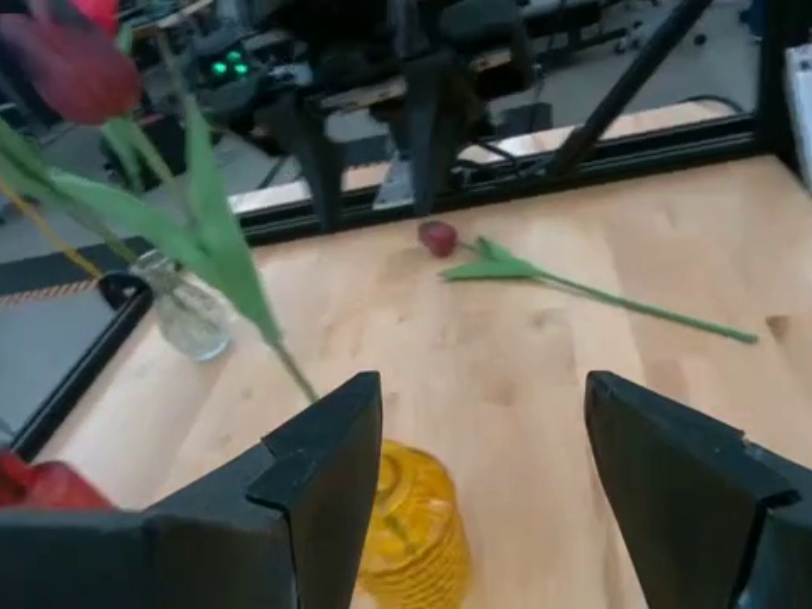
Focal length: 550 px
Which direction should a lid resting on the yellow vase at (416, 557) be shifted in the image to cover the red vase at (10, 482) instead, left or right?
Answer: left
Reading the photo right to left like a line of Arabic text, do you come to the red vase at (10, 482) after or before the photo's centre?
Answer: after
